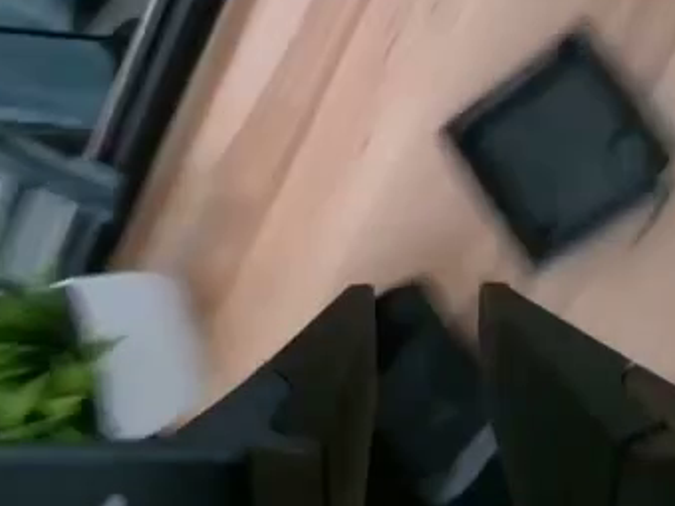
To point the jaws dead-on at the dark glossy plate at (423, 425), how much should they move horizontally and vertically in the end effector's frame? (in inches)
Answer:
0.3 to the right, then 3.7 down
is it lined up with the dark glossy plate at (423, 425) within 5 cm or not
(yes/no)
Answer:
no
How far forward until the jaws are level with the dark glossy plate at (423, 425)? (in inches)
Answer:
3.5
